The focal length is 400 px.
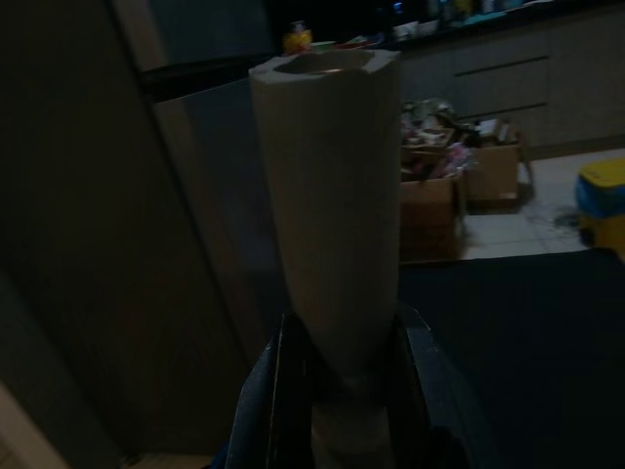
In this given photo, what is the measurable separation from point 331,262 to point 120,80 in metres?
0.596

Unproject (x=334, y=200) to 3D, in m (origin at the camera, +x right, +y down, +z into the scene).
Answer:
(0.004, -0.005, 0.070)

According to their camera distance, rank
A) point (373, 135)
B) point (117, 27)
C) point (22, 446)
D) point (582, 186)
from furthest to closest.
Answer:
point (582, 186) > point (22, 446) > point (117, 27) > point (373, 135)

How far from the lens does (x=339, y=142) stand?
63 millimetres

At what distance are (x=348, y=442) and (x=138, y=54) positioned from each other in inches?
22.61

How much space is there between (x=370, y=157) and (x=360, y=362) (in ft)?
0.139

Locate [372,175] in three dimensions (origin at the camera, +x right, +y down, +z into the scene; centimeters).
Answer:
(1.0, -1.0, 6.9)

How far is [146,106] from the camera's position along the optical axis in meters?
0.558

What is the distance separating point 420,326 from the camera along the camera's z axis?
0.080 m

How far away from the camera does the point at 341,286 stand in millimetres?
75

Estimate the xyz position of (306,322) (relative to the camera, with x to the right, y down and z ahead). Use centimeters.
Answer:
(-0.1, 1.8, 7.8)

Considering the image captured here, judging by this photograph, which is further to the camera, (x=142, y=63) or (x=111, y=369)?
(x=111, y=369)

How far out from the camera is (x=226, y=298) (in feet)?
2.264

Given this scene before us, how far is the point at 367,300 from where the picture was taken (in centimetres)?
7.6

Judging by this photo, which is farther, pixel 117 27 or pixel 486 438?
pixel 117 27

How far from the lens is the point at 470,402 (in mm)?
70

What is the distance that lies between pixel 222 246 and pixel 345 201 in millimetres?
595

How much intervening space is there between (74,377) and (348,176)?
41.06 inches

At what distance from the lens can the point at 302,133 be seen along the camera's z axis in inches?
2.39

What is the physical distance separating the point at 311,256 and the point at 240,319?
66.7 cm

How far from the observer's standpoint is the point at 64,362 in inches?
34.43

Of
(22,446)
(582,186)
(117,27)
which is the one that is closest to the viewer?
(117,27)

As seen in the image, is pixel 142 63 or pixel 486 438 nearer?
pixel 486 438
